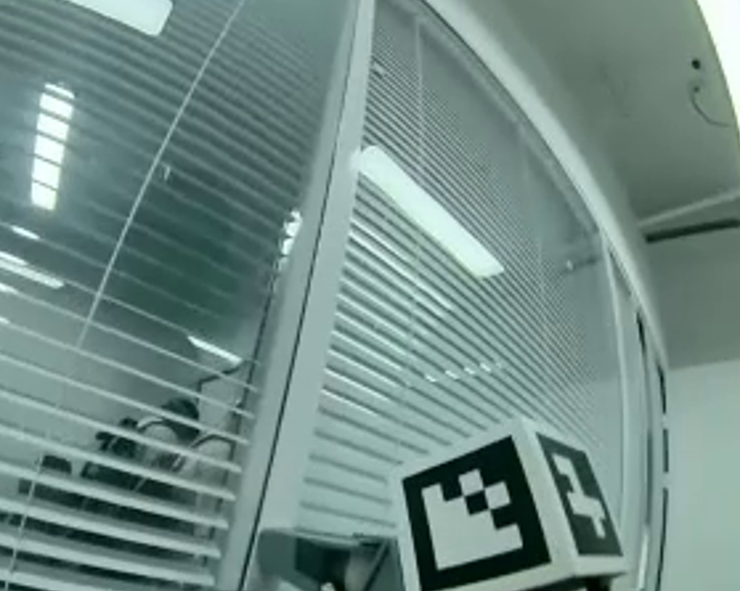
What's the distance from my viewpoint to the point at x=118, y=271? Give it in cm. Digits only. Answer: 26.2
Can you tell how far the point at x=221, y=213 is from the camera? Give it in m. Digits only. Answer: 0.354
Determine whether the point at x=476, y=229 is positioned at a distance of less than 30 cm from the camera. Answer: No
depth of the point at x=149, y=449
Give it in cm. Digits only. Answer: 23.9
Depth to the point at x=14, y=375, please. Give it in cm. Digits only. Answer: 18.8
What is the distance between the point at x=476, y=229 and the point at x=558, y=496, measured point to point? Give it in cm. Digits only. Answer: 61.1
